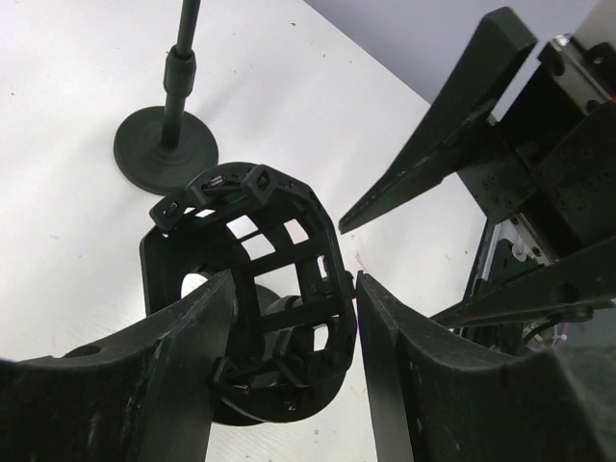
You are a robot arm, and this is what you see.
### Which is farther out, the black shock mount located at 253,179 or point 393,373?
The black shock mount located at 253,179.

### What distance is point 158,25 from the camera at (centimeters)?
~48.2 centimeters.

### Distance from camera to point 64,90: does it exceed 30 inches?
No.

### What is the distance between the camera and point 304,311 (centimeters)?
~17.3 centimeters.

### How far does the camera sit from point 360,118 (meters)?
~0.569 meters.

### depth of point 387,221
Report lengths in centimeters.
~51.9 centimeters.

